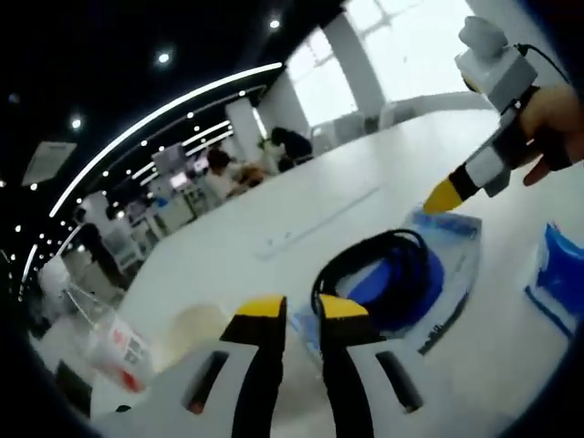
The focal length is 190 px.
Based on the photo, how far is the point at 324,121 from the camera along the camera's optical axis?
3.612 meters

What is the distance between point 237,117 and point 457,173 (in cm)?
575.6

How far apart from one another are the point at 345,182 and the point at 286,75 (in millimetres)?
4505

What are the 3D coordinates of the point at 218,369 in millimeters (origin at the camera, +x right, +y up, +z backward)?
(-29, -56, -48)

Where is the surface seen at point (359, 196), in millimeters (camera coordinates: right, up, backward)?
(116, 34, -366)

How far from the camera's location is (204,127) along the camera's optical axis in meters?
5.047

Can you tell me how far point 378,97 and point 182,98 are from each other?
3348mm

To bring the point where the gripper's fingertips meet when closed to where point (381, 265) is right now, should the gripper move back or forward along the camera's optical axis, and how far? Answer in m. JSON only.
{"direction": "forward", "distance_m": 0.050}

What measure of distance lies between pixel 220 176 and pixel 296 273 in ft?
6.495

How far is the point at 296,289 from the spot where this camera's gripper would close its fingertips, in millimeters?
96

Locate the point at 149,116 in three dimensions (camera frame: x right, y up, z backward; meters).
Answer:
(-2.793, 1.813, -2.427)

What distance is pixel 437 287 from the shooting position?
12.7 centimetres

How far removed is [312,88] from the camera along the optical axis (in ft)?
10.764

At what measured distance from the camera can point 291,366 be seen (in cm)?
12.6

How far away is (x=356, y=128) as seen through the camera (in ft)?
7.200

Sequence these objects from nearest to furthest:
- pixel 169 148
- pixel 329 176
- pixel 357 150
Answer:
pixel 329 176 < pixel 357 150 < pixel 169 148

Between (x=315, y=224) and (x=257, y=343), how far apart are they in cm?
27.9

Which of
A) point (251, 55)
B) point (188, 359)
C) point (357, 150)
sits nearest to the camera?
point (188, 359)

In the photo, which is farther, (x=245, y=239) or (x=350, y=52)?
(x=350, y=52)

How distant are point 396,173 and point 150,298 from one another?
2.049 feet

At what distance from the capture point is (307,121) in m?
4.103

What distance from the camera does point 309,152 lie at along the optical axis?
97.67 inches

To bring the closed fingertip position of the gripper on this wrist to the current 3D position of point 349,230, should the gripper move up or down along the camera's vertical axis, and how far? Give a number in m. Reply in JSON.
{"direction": "up", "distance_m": 0.027}

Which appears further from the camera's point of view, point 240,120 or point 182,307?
point 240,120

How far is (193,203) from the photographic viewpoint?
3038 millimetres

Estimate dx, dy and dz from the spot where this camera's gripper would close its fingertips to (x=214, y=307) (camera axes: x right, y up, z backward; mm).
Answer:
(-55, -13, 13)

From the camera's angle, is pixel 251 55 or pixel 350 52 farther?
pixel 251 55
